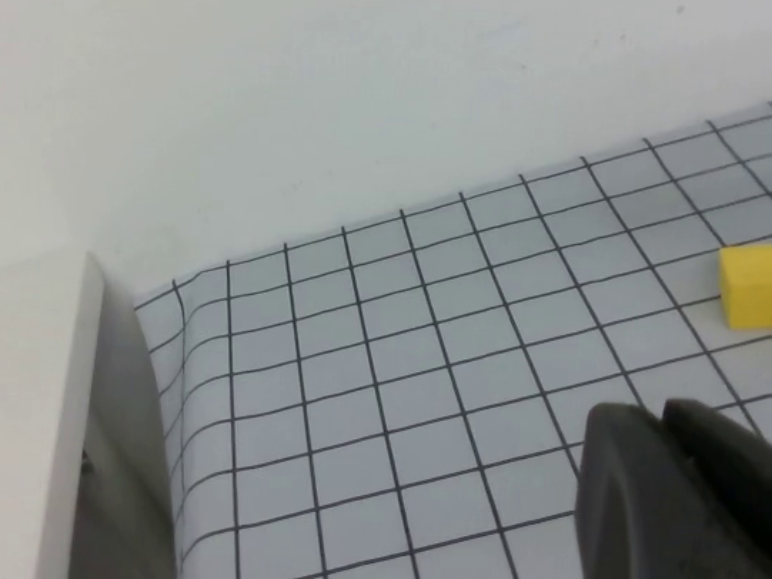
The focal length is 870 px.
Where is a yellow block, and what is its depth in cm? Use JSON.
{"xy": [745, 265], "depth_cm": 54.9}
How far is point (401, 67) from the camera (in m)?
0.689
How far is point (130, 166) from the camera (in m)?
0.714
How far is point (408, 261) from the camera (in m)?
0.706
